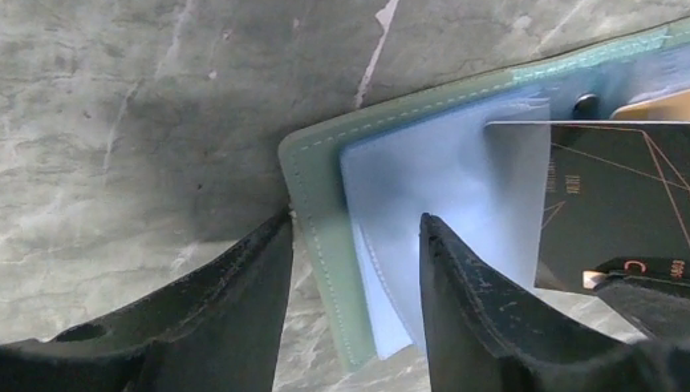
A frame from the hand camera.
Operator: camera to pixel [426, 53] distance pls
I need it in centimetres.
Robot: 12.6 centimetres.
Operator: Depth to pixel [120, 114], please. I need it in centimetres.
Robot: 11.6 centimetres.
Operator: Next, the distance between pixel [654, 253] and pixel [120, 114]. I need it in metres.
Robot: 0.145 metres.
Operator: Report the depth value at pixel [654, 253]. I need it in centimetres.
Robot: 16.1 centimetres.
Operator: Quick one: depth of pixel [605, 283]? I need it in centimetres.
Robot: 17.9 centimetres.
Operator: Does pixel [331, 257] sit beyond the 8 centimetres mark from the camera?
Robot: Yes.
